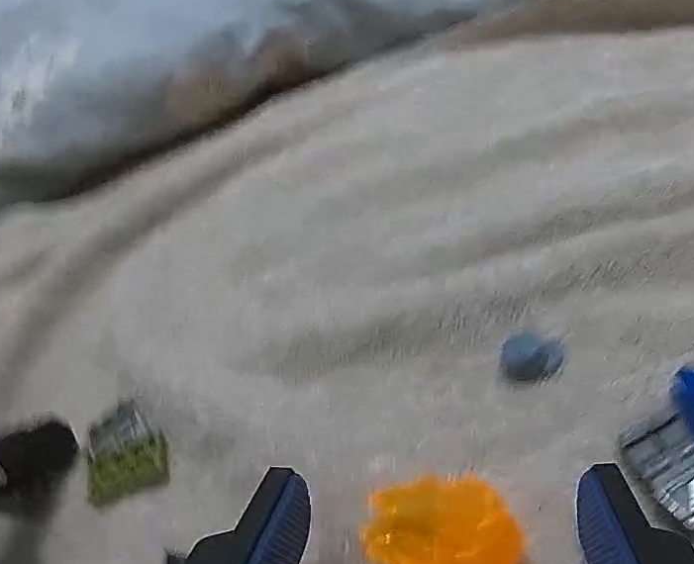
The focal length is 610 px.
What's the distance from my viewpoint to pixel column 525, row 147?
22.3 cm
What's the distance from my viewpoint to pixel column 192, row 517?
15.7 cm
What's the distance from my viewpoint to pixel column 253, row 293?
21.9 cm
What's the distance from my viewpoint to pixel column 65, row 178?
37.9 cm
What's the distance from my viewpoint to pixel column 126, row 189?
34.0 cm
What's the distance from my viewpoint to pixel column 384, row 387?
16.5 cm
